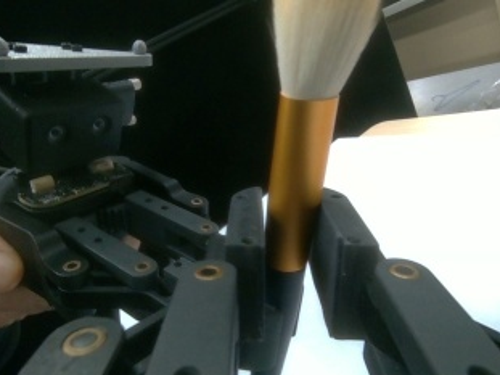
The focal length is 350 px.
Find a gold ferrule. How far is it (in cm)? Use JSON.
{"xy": [304, 126], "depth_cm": 8.4}
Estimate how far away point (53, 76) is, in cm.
14.3
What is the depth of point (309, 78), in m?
0.079
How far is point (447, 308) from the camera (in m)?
0.061
